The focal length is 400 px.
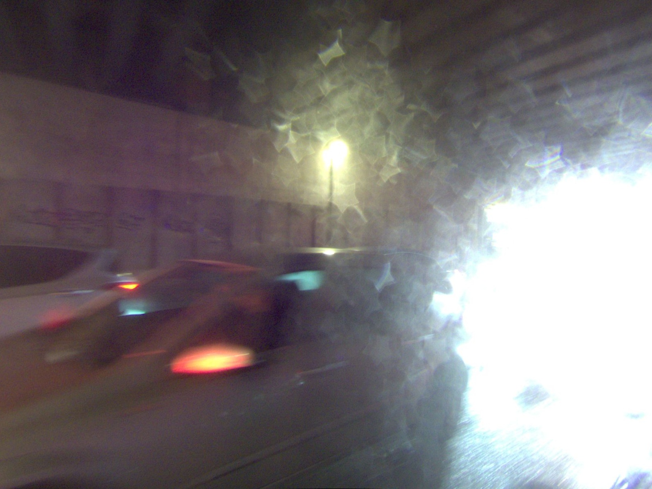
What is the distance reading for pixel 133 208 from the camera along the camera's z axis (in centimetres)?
1040

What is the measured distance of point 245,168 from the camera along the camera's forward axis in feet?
40.5

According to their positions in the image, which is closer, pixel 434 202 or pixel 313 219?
pixel 313 219

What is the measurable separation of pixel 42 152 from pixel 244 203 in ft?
16.6

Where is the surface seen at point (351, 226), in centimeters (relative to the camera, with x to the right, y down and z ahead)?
(99, -66, 1521)

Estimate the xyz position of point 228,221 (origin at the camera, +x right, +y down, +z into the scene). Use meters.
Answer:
(-2.87, -0.67, 12.05)

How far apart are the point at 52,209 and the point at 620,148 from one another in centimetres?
1948

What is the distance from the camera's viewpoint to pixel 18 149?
890 cm

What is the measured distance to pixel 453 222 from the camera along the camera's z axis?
1945 cm

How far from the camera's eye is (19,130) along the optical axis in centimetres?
889

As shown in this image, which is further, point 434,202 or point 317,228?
point 434,202

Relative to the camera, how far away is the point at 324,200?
1436cm

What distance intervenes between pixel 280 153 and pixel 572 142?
1084cm

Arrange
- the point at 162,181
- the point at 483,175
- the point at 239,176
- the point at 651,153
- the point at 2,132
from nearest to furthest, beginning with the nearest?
the point at 2,132 < the point at 162,181 < the point at 239,176 < the point at 651,153 < the point at 483,175

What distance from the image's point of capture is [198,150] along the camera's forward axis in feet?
37.5

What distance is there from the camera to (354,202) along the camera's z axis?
15260 mm

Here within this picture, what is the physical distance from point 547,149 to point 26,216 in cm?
1784

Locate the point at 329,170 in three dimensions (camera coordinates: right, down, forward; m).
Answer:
(0.14, -2.55, 14.48)

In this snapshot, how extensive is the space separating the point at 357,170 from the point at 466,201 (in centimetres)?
765

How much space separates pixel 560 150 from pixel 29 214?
18.0 m

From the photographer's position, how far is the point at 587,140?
15.3 meters

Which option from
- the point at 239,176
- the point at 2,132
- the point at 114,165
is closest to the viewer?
the point at 2,132

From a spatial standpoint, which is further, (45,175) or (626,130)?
(626,130)
